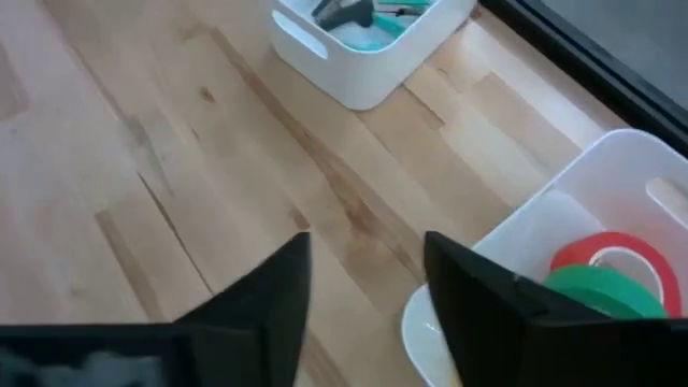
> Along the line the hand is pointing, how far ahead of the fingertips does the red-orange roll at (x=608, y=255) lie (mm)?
The gripper's remaining advance to be level with the red-orange roll at (x=608, y=255) is 87 millimetres.
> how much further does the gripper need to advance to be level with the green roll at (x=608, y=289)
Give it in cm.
In the pointing direction, the distance still to close between the jaws and the green roll at (x=608, y=289) is 5.2 centimetres.
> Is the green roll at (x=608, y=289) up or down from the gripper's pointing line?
In the end effector's frame, pointing straight at the green roll at (x=608, y=289) requires the gripper to move down.
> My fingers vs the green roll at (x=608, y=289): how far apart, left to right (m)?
Centering the tool tip on the green roll at (x=608, y=289) calls for a sideways translation of 0.125 metres to the right.
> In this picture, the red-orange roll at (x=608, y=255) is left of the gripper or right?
With the gripper as reference, the red-orange roll at (x=608, y=255) sits to the right.
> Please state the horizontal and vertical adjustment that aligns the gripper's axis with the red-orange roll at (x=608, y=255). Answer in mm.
Aligning the claw with the red-orange roll at (x=608, y=255) in the gripper's own frame takes 150 millimetres to the right and 53 millimetres down.
